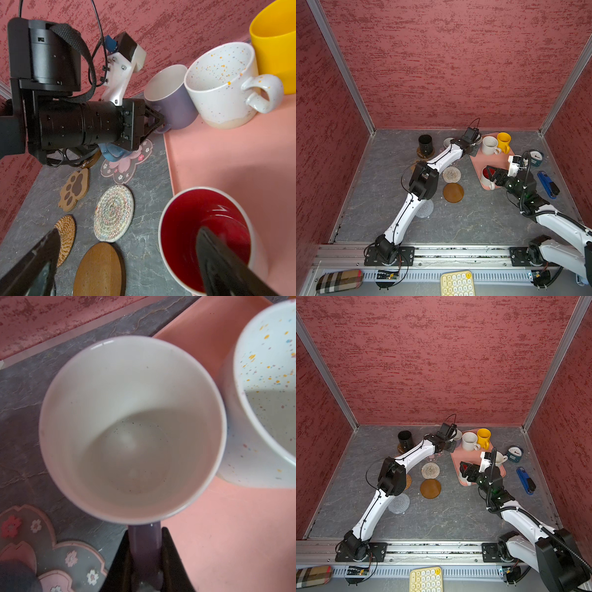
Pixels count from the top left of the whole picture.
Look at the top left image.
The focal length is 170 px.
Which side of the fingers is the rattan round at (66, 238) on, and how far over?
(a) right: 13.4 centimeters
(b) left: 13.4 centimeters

b

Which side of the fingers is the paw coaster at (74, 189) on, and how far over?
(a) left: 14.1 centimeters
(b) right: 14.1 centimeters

a

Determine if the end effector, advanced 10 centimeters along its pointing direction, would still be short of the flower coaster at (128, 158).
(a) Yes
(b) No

a

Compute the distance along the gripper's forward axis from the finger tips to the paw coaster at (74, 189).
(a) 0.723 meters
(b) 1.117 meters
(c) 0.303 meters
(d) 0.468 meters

c

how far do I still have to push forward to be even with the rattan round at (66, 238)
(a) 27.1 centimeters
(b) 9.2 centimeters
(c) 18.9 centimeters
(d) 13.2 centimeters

c

